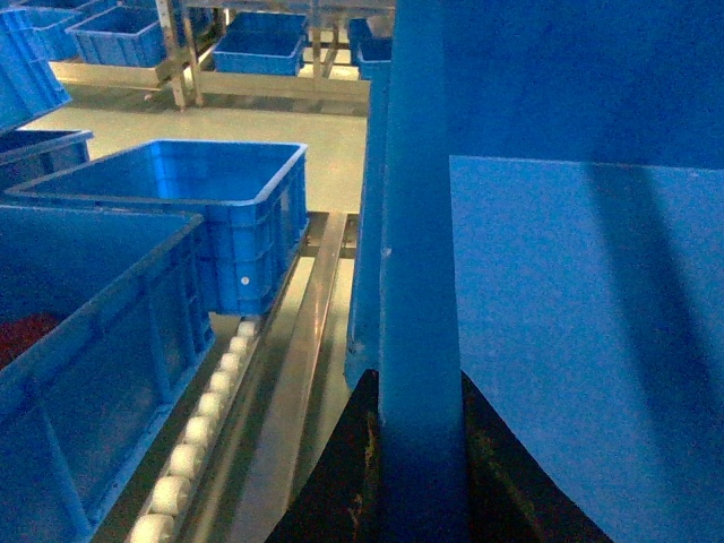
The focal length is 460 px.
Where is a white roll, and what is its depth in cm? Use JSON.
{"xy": [162, 525], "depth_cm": 36.0}
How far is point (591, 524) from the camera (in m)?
0.061
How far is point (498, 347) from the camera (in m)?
0.252
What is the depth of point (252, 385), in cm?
55.0
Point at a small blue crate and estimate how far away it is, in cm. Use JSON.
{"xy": [88, 396], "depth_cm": 33.2}
